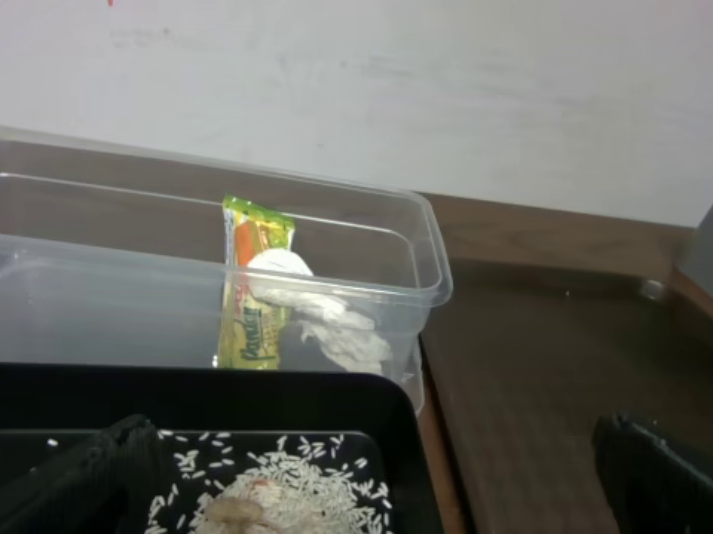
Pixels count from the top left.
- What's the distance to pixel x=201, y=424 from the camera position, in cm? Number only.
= 27.2
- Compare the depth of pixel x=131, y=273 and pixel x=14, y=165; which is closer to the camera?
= pixel x=131, y=273
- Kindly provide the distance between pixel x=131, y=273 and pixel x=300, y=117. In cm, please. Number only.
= 36.4
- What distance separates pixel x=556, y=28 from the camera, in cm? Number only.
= 52.6
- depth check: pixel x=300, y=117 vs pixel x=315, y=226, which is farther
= pixel x=300, y=117
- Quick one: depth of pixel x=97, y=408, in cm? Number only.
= 26.0
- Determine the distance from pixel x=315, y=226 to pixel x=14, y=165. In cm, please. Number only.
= 21.1
